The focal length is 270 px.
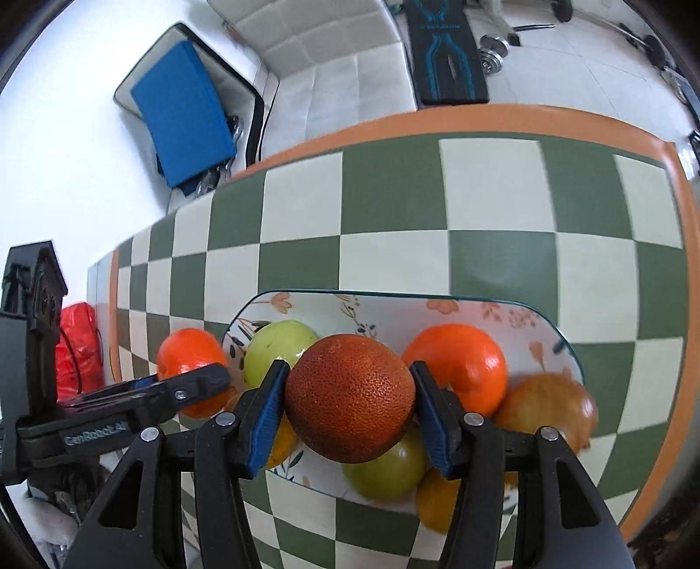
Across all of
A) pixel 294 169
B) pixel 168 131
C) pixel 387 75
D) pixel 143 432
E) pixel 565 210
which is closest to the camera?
pixel 143 432

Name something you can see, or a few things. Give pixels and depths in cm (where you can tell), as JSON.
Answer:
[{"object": "green apple", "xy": [278, 349], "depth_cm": 15.9}, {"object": "bright orange fruit", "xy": [459, 368], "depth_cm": 11.8}, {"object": "brownish fruit", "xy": [546, 407], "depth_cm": 9.4}, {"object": "plate", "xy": [393, 306], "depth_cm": 16.4}, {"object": "black bench", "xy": [446, 57]}, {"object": "yellow-orange fruit", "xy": [437, 504], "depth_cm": 11.2}]

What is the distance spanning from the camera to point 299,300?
0.19 meters

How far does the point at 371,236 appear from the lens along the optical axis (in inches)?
7.66

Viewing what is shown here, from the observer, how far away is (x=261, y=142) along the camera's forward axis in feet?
2.08

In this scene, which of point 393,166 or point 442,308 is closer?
point 442,308

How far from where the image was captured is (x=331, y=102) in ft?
1.84

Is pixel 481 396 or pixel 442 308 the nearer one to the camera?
pixel 481 396

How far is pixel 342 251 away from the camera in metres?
0.20

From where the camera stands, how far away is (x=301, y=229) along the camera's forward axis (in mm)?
218

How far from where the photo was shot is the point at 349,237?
201mm

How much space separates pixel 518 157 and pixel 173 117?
34.93 inches

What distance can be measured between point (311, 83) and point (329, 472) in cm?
86.5

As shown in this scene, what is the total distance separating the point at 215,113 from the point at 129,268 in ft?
1.65

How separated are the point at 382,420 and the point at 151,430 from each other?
3.19 inches

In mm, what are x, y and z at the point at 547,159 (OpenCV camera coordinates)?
(150, -103, 140)

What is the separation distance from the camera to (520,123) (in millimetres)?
147

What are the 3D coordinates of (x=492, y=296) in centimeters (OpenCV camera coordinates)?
(9.6, -0.1, 16.1)
